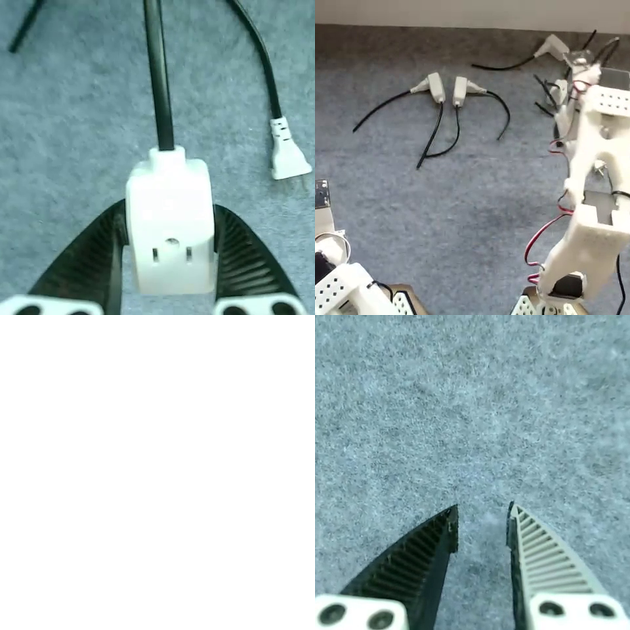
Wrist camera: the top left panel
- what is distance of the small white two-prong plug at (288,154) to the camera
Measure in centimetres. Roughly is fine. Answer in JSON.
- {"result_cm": 19}
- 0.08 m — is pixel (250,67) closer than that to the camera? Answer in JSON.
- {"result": false}
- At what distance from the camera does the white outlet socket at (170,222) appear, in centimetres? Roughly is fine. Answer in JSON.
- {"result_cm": 11}
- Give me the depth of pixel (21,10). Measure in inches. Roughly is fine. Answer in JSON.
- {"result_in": 7}
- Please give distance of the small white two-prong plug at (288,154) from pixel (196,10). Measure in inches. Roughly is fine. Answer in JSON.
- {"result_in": 4}
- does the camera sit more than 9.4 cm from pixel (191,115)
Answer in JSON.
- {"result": true}
